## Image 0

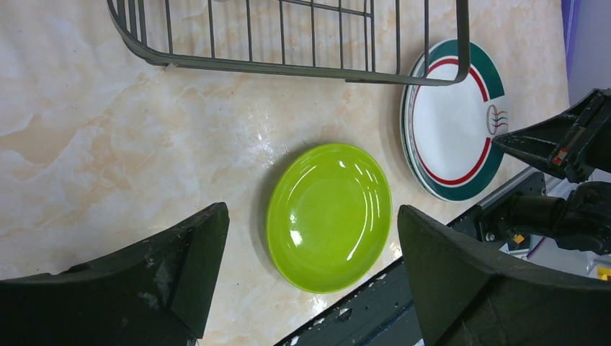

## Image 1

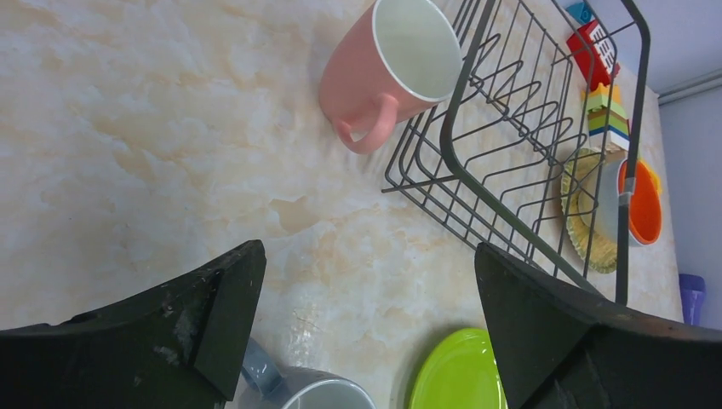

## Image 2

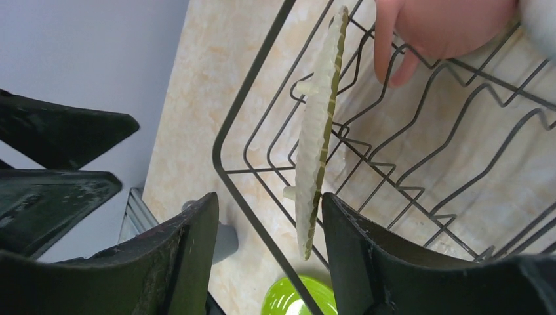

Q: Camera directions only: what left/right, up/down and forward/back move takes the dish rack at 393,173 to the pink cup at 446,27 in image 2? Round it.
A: 0 cm to the right, then 10 cm up, then 9 cm back
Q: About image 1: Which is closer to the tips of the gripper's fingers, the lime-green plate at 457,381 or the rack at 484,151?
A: the lime-green plate
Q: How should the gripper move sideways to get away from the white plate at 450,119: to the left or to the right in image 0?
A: left
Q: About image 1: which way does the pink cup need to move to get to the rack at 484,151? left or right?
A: right
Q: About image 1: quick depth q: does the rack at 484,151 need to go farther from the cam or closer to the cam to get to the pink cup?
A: closer
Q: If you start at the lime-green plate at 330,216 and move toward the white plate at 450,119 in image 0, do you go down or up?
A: up
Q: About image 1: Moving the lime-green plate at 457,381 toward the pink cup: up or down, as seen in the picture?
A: up
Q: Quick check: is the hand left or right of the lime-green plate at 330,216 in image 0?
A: left
